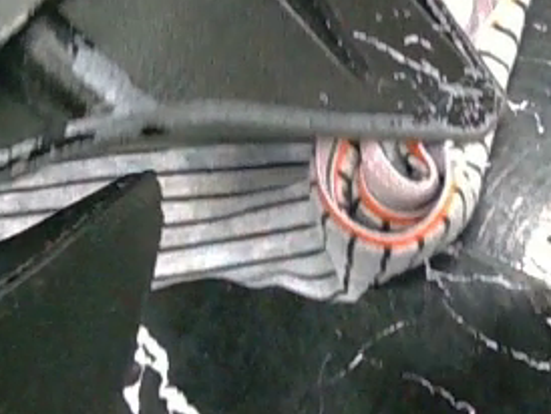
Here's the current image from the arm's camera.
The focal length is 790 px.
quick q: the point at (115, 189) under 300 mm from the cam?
Yes.
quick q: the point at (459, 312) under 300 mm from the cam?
Yes.
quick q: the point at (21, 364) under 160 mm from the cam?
Yes.
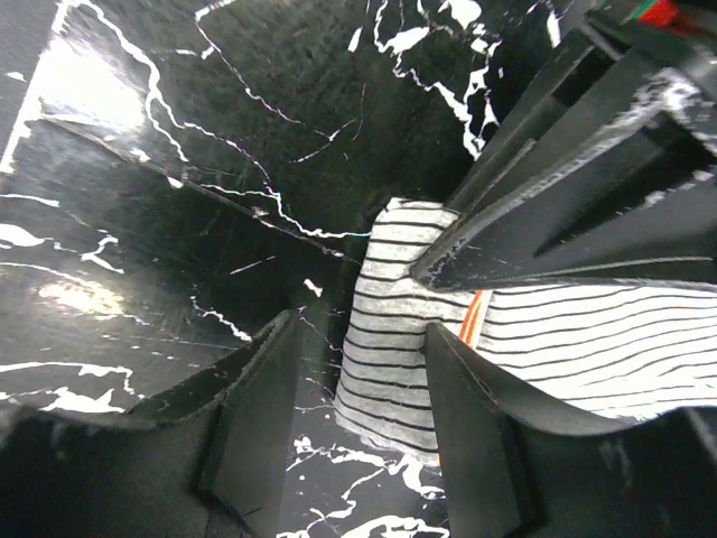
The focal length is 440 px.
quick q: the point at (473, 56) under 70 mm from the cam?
No.
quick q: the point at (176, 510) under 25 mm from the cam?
No.
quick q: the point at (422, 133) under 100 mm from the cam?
No.
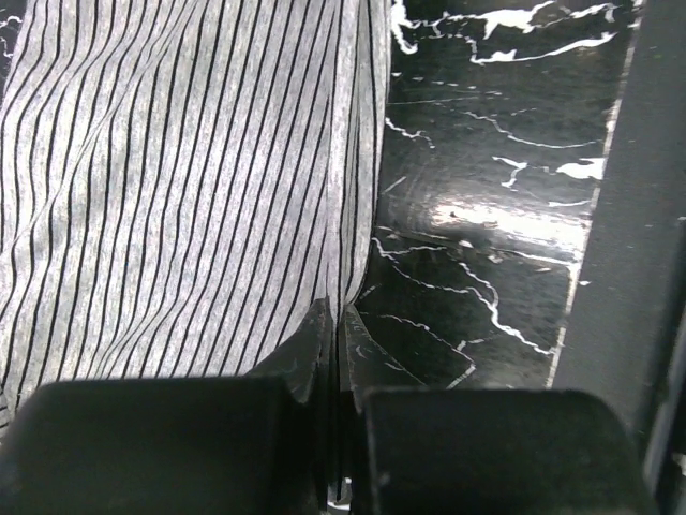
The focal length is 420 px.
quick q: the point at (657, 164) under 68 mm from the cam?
No.
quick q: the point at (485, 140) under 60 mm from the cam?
No.
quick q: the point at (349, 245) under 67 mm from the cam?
No.
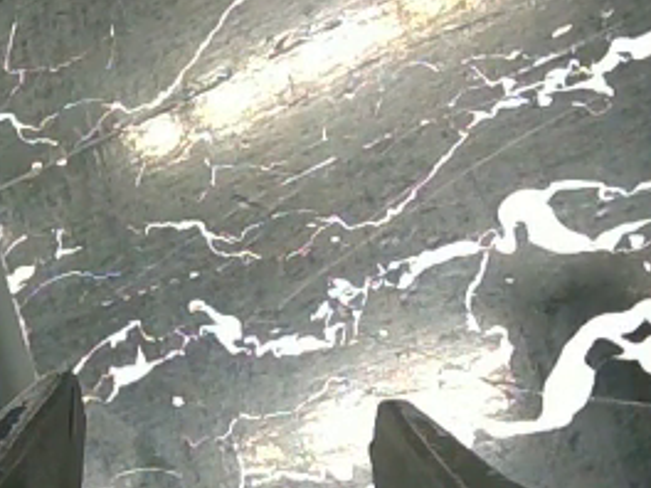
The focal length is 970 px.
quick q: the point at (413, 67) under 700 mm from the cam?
Yes.
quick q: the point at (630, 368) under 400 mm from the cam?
Yes.
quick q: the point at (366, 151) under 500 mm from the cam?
Yes.
